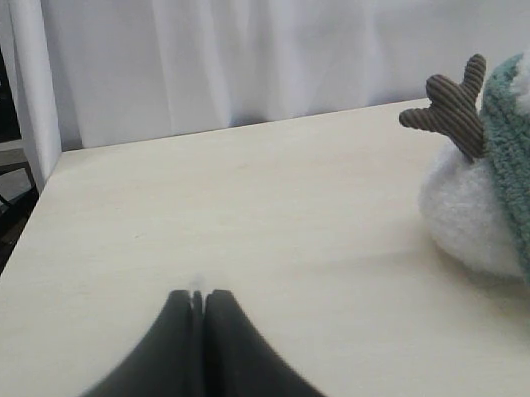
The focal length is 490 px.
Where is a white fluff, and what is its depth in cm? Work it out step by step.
Pixel: (462, 212)
Edges: (442, 149), (481, 270)
Size in the image = √((481 − 442)² + (270 − 149)²) = 127 px
Physical size ≈ 9.2 cm
Distance from the camera = focal length × physical size / size in the image = 490 × 9.2 / 127 = 35.5 cm
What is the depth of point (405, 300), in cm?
36.2
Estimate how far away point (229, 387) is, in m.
0.074
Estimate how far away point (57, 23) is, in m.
0.603
